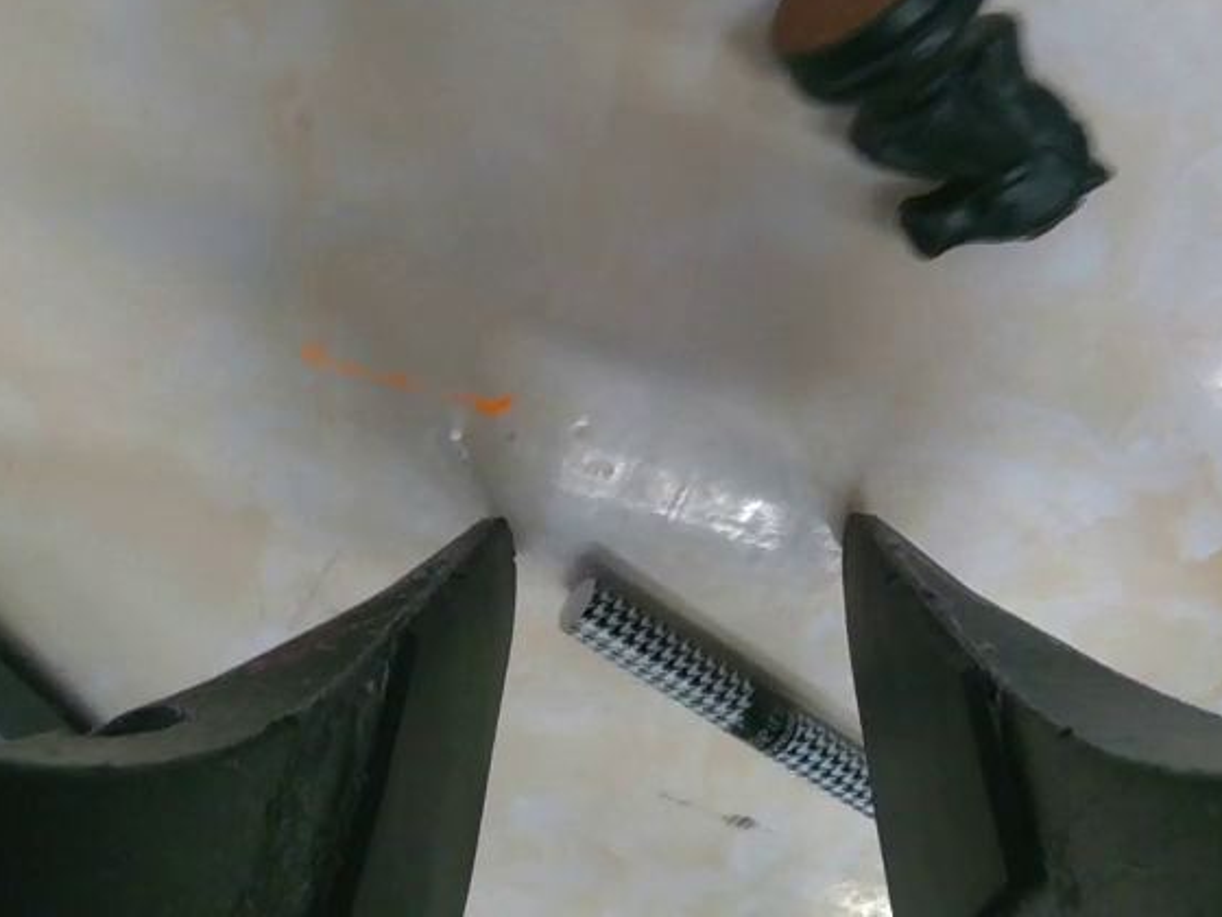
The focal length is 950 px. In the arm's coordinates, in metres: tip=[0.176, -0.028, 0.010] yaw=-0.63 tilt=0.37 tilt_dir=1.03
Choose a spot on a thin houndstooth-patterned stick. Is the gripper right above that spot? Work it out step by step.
Thin houndstooth-patterned stick: at (609, 623)
Spot straight below the gripper: (678, 528)
Offset right in the picture ~ -0.011 m
Offset up in the picture ~ -0.014 m
Picture right, in the arm's axes = (cos(yaw), sin(yaw)) = (cos(-0.63), sin(-0.63)) = (0.808, -0.589)
Picture up, in the arm's axes = (-sin(yaw), cos(yaw)) = (0.589, 0.808)
Move = offset right * picture right + offset up * picture up = -0.011 * (0.808, -0.589) + (-0.014) * (0.589, 0.808) = (-0.017, -0.005) m
Goal = tip + move = (0.176, -0.028) + (-0.017, -0.005) = (0.159, -0.033) m
Length of the move = sqrt((-0.017)**2 + (-0.005)**2) = 0.018 m
Lined up (within 0.02 m)? 0.018 < 0.02, so yes
